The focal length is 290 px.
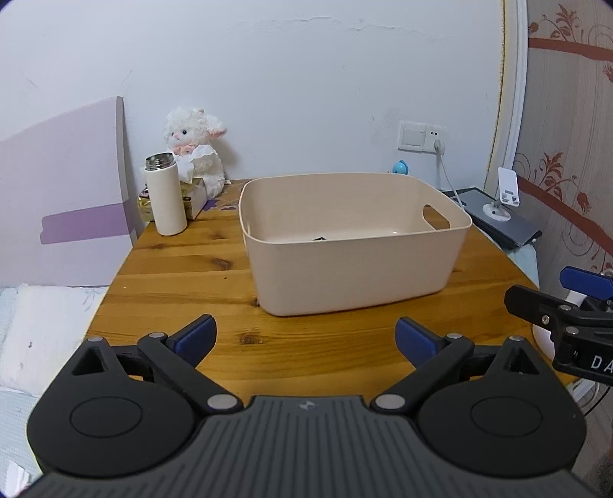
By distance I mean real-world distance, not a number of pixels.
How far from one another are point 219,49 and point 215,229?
462 millimetres

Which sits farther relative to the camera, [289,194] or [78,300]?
[78,300]

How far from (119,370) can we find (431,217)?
49.8 centimetres

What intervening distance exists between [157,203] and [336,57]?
22.10 inches

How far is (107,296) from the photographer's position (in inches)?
14.01

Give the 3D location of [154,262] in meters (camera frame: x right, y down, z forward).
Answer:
(-0.261, 0.023, 0.437)

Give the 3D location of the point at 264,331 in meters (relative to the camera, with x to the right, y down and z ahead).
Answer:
(-0.051, 0.099, 0.329)

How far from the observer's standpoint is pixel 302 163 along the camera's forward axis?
0.774 meters

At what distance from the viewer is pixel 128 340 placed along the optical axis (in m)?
0.295

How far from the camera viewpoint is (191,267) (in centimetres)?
42.7

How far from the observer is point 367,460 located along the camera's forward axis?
0.041m

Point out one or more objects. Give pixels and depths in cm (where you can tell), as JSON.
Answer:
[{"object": "tissue box", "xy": [197, 191], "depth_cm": 58.0}, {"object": "beige plastic bin", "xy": [345, 268], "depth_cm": 30.1}, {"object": "bed", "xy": [41, 337]}, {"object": "plush lamb", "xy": [197, 153], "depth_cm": 58.7}, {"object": "white flask", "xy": [166, 195], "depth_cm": 46.6}, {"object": "wooden table", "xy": [184, 283], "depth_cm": 39.4}]

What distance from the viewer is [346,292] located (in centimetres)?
32.7

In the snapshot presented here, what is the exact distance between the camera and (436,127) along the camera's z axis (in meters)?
0.759

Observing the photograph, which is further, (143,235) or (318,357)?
(143,235)

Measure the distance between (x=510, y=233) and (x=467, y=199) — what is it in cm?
19.2

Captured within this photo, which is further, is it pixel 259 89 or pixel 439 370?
pixel 259 89

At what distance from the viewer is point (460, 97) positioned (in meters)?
0.708
